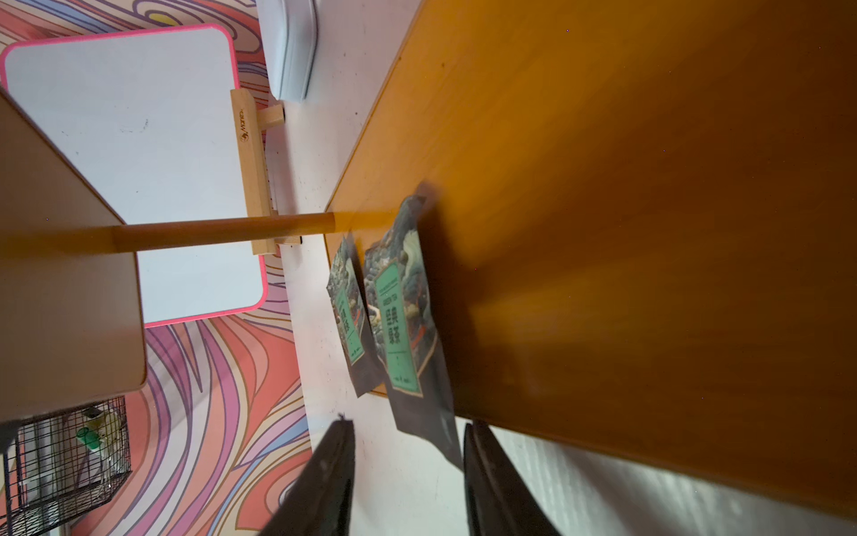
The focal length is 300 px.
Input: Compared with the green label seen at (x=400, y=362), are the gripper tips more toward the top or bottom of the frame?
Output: The gripper tips are closer to the bottom edge than the green label seen at (x=400, y=362).
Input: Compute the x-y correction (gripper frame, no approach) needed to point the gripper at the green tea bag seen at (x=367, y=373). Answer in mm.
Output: Move 31 mm left and 55 mm down.
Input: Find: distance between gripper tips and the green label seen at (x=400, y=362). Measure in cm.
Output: About 2.7 cm straight-line.
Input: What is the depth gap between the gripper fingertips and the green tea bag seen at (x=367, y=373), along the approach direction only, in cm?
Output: Estimated 8.2 cm.
